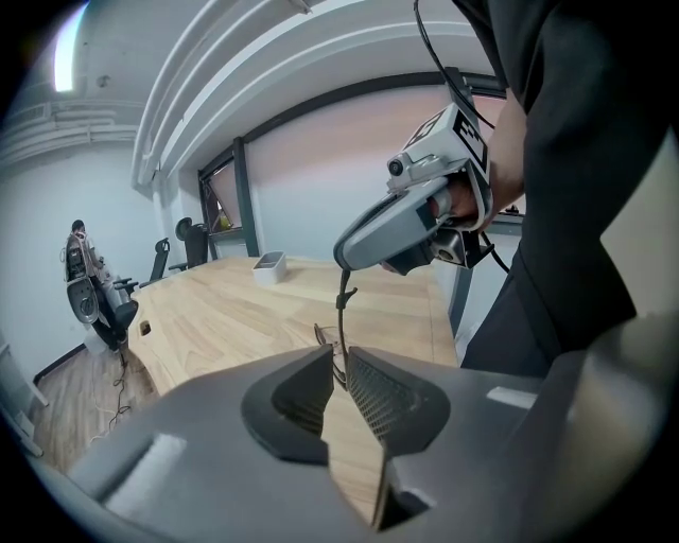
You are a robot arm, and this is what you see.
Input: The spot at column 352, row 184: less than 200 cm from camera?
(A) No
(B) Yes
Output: B
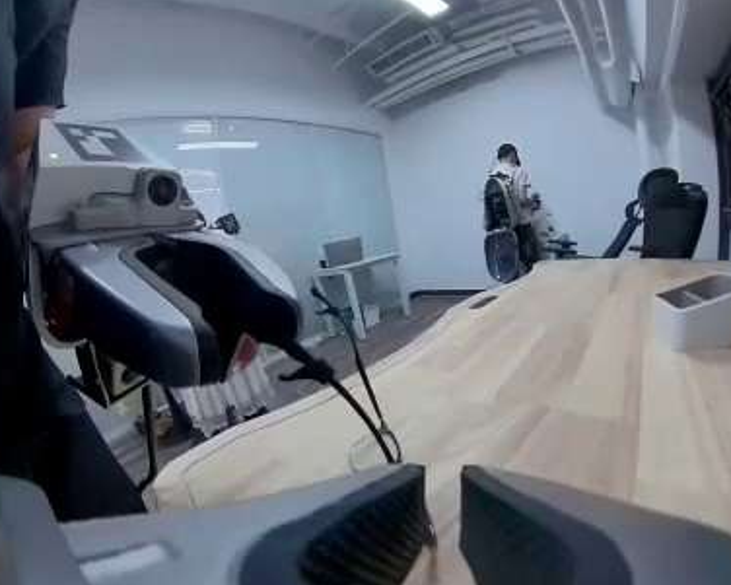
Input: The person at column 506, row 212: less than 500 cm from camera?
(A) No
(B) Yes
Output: B
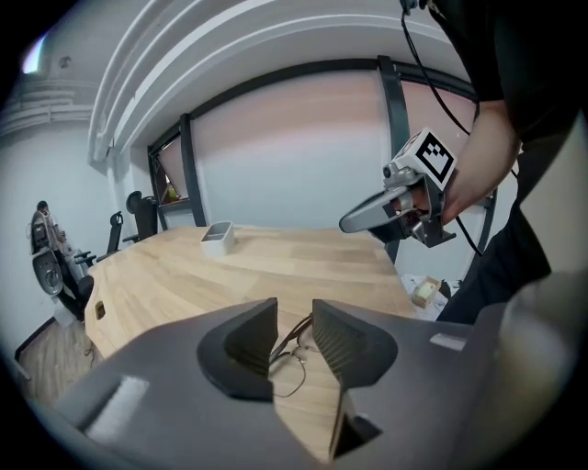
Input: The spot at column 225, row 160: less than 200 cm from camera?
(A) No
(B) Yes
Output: B
